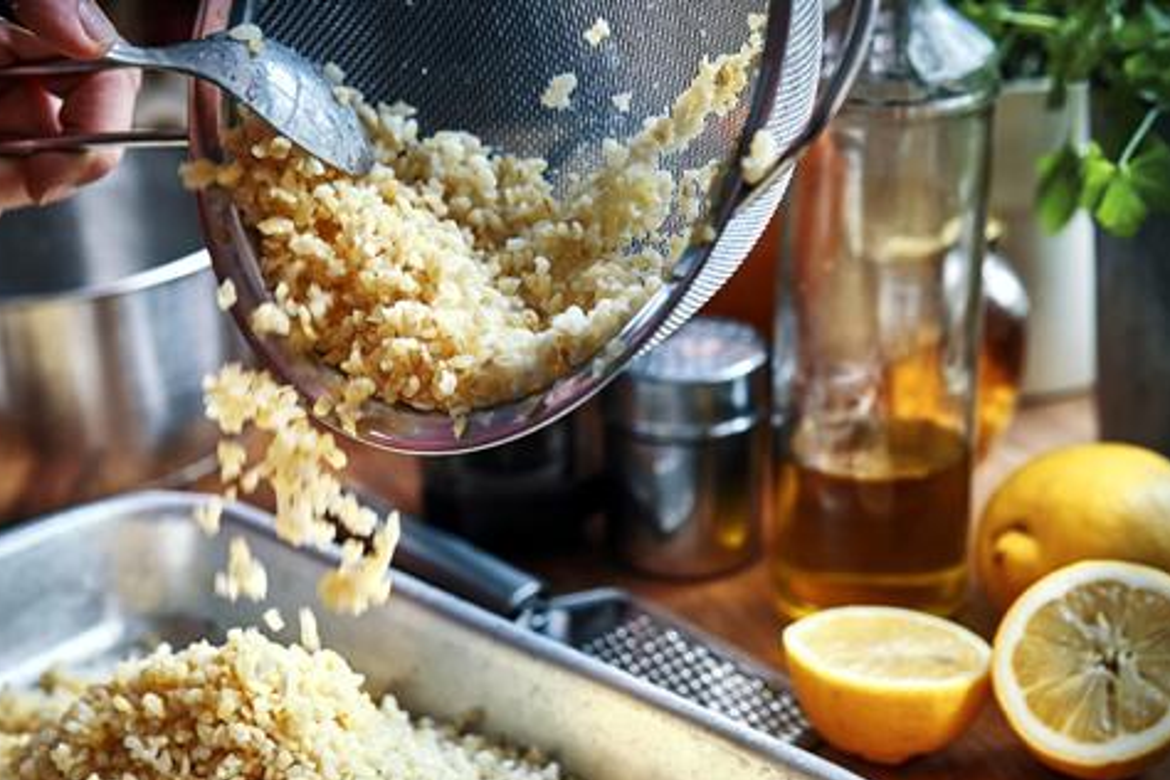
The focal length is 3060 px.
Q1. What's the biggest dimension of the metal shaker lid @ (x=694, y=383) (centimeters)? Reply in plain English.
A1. About 6 cm, I think.

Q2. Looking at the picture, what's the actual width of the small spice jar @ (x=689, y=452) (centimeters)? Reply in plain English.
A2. 6 cm, roughly.

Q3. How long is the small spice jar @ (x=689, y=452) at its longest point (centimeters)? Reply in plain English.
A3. Probably 9 cm.

